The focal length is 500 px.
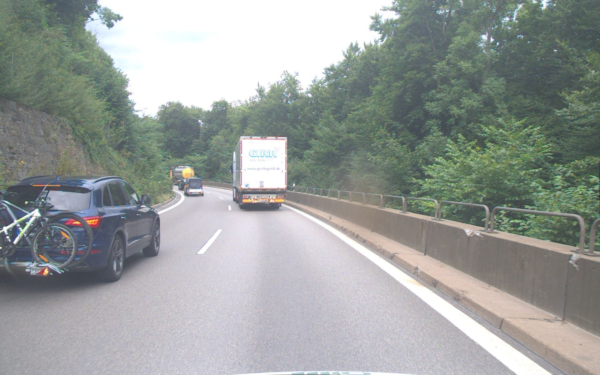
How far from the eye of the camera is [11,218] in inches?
222

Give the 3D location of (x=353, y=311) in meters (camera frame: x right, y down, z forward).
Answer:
(0.59, 1.47, 6.13)

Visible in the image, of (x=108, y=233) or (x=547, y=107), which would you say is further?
(x=547, y=107)

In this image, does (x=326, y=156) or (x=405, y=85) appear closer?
(x=405, y=85)

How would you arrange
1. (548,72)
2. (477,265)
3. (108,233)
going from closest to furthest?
1. (108,233)
2. (477,265)
3. (548,72)

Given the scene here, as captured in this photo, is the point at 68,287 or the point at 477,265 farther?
the point at 477,265

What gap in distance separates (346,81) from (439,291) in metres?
53.7

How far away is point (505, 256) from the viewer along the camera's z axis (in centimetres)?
705

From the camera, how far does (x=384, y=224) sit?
1435cm

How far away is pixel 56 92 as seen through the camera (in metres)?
18.5

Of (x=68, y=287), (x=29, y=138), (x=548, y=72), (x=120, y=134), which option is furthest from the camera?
(x=548, y=72)

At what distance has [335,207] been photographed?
2267 cm

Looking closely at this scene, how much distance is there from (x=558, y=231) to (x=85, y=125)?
18633 mm

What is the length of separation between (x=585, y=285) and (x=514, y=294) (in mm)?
1453

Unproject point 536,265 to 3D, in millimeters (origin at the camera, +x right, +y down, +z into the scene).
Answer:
(2888, 964, 6305)

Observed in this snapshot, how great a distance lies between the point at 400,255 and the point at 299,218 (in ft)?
40.1

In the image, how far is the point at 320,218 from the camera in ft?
72.0

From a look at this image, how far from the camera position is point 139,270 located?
8.98m

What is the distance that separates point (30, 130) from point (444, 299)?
14.9m

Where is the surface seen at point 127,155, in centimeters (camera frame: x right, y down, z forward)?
(-1061, -166, 3023)

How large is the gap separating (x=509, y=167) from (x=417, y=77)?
14.2 metres

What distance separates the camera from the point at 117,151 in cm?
2748

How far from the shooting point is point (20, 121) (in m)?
15.9
